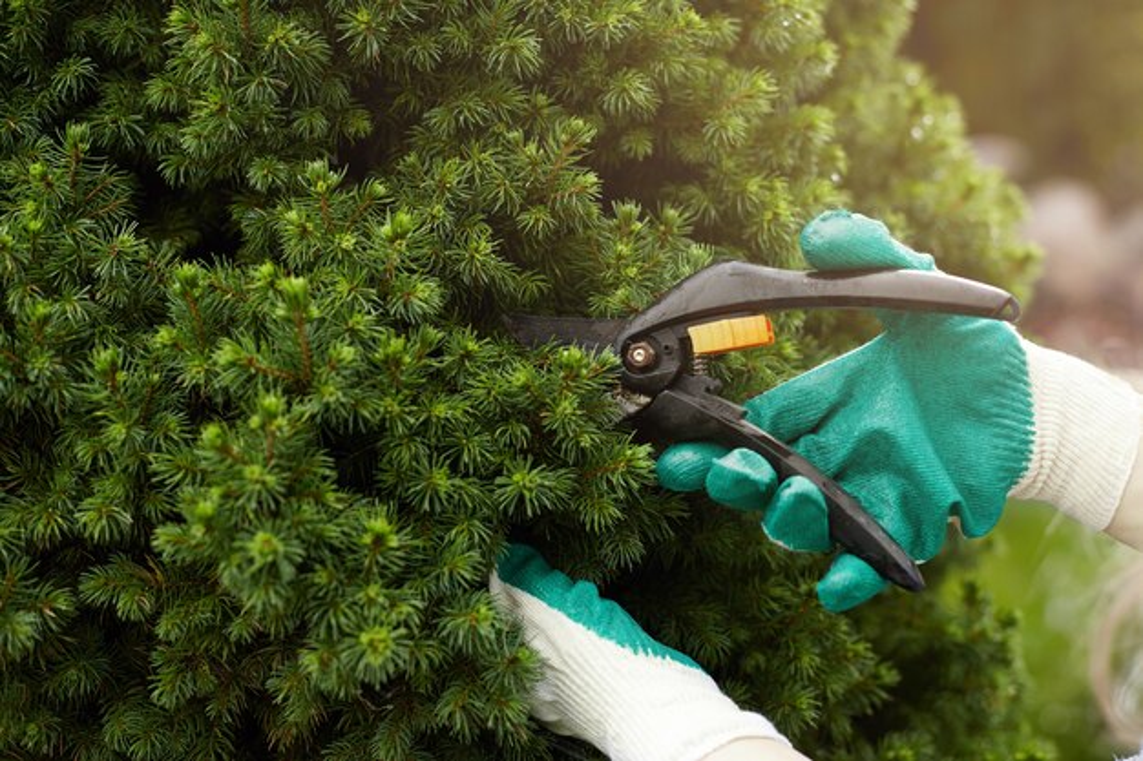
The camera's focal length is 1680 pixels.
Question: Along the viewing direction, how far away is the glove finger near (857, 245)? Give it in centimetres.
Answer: 64.0 cm

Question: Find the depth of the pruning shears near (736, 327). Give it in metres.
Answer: 0.647 m

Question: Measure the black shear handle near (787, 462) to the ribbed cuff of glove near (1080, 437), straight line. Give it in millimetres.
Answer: 130 mm

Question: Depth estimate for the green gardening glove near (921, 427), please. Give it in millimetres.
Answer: 674 mm

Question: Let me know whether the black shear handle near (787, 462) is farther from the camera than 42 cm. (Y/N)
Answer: Y

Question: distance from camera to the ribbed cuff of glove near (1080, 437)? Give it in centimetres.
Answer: 68.1 cm

